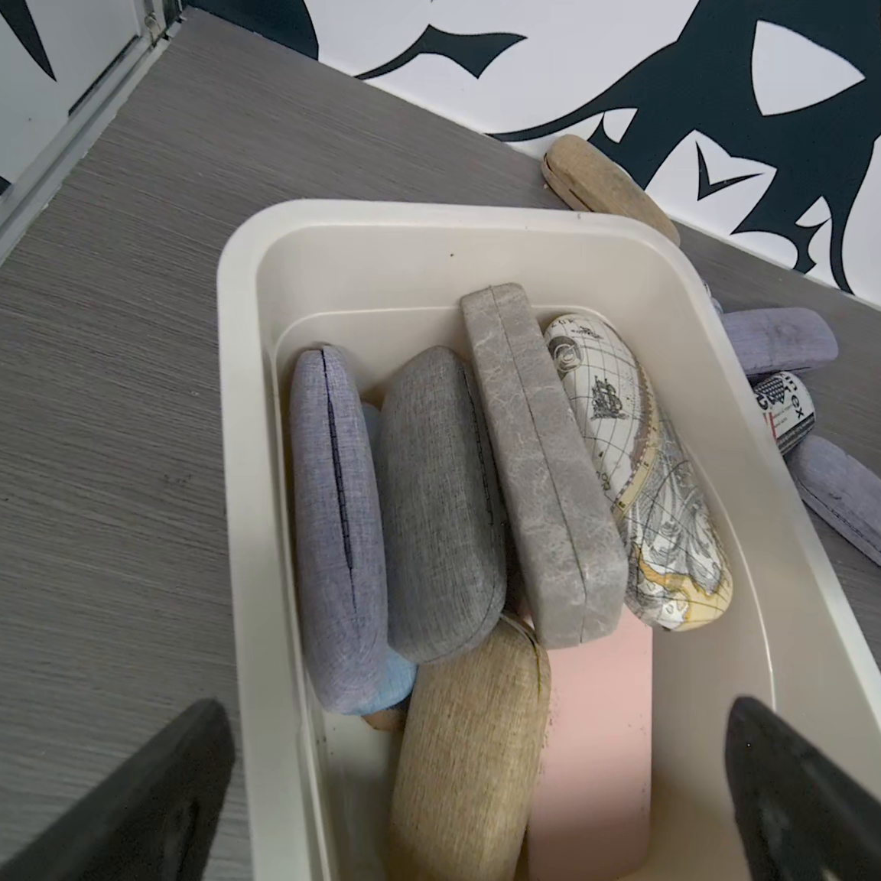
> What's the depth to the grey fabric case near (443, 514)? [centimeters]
About 22.1 centimeters from the camera.
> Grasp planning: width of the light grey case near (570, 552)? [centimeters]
About 3.4 centimeters.
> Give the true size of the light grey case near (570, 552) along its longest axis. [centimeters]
I'd put the light grey case near (570, 552) at 15.9 centimeters.
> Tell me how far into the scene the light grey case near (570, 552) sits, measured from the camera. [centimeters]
Looks like 17.7 centimeters.
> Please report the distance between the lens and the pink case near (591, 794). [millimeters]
Somewhere near 254 millimeters.
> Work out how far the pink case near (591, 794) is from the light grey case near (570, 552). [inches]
It's about 6.0 inches.
